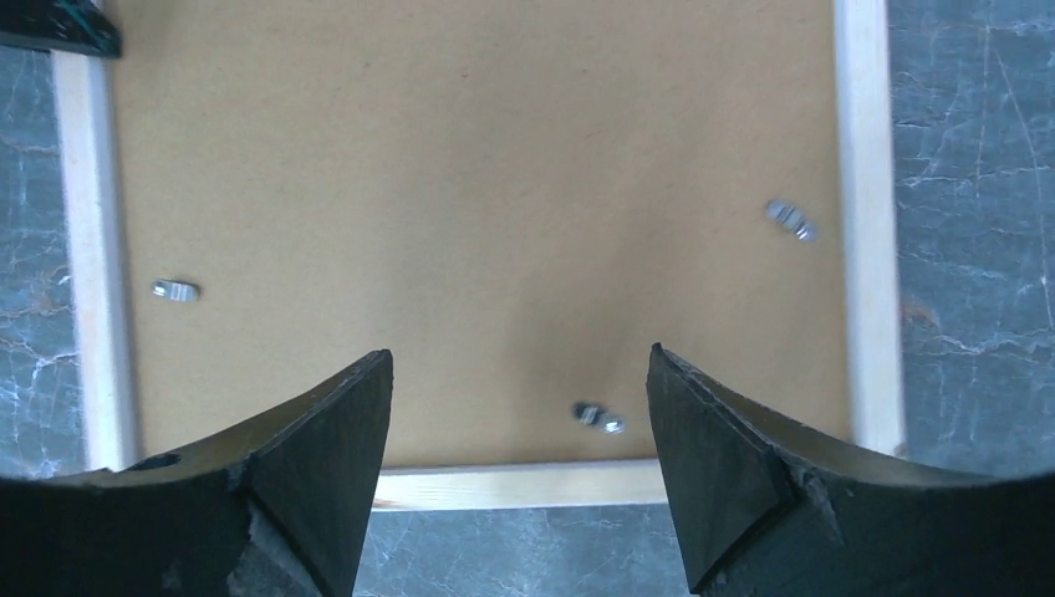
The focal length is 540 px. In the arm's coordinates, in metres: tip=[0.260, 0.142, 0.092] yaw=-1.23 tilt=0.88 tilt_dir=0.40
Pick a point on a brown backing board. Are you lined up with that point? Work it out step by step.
Brown backing board: pixel (459, 183)
Where the gripper would land if it went straight down: (533, 337)
Offset right in the image ≈ -0.032 m
Offset up in the image ≈ 0.068 m
Image right, in the arm's axes = (cos(yaw), sin(yaw)) = (cos(-1.23), sin(-1.23)) = (0.334, -0.942)
Image up, in the arm's axes = (-sin(yaw), cos(yaw)) = (0.942, 0.334)
Move = offset right × image right + offset up × image up = -0.032 × (0.334, -0.942) + 0.068 × (0.942, 0.334) = (0.053, 0.053) m
Target = tip + move = (0.260, 0.142) + (0.053, 0.053) = (0.313, 0.195) m
Distance to move = √(0.053² + 0.053²) = 0.075 m
Lined up (within 0.02 m)? 0.075 ≥ 0.02, so no
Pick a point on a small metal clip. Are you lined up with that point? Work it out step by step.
Small metal clip: pixel (177, 291)
Where the gripper would land if it went straight down: (533, 337)
Offset right in the image ≈ -0.162 m
Offset up in the image ≈ 0.020 m
Image right, in the arm's axes = (cos(yaw), sin(yaw)) = (cos(-1.23), sin(-1.23)) = (0.334, -0.942)
Image up, in the arm's axes = (-sin(yaw), cos(yaw)) = (0.942, 0.334)
Move = offset right × image right + offset up × image up = -0.162 × (0.334, -0.942) + 0.020 × (0.942, 0.334) = (-0.035, 0.159) m
Target = tip + move = (0.260, 0.142) + (-0.035, 0.159) = (0.225, 0.301) m
Distance to move = √((-0.035)² + 0.159²) = 0.163 m
Lined up (within 0.02 m)? 0.163 ≥ 0.02, so no
